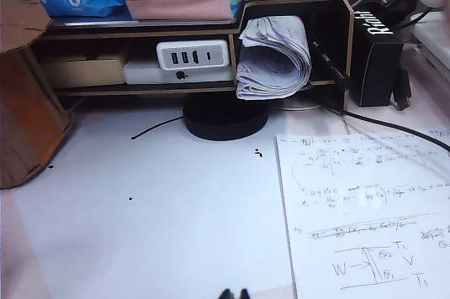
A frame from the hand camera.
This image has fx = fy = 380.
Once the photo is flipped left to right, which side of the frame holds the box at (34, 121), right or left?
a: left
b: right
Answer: b
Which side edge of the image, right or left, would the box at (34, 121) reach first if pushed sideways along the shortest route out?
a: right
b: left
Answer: b
